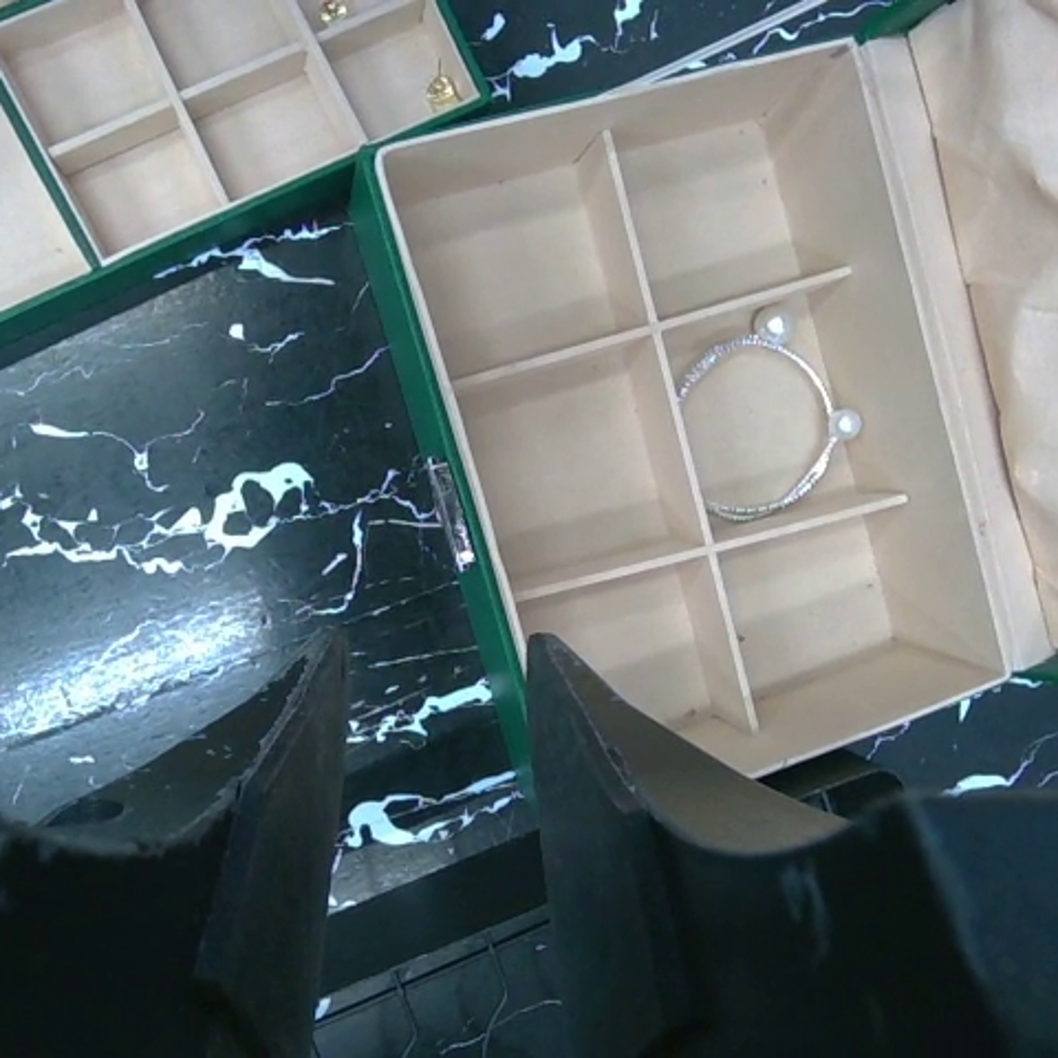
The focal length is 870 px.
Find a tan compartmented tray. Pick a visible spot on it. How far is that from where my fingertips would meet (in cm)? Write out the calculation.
Where the fingertips would meet: pixel (434, 651), depth ~ 14.9 cm
Tan compartmented tray: pixel (585, 243), depth ~ 32.4 cm
Ahead = object depth - fingertip depth = 32.4 - 14.9 = 17.5 cm
Right of the fingertips ~ 5.4 cm
Down from the fingertips ~ -13.0 cm
Straight-line distance = sqrt(ahead**2 + right**2 + down**2) = sqrt(17.5**2 + 5.4**2 + (-13.0)**2) = 22.5 cm
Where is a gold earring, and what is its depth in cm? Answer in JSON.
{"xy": [444, 93], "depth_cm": 31.1}
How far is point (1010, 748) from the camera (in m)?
0.368
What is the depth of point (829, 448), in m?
0.337
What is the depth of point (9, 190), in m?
0.292
